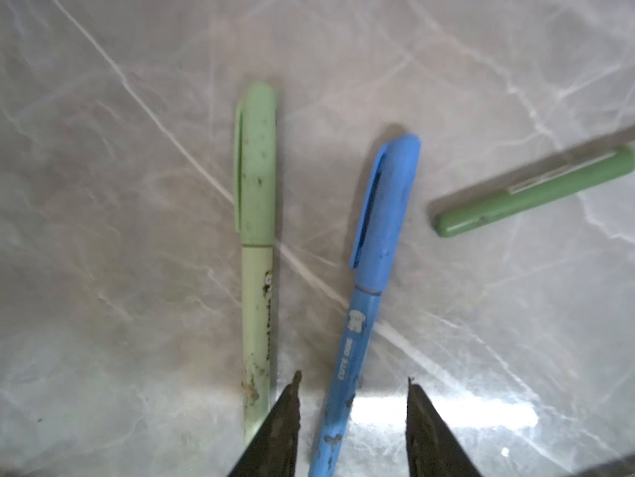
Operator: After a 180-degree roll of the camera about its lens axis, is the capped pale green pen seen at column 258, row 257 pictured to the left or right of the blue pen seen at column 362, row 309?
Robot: right
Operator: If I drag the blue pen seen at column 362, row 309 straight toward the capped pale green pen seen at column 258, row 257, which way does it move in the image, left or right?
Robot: left
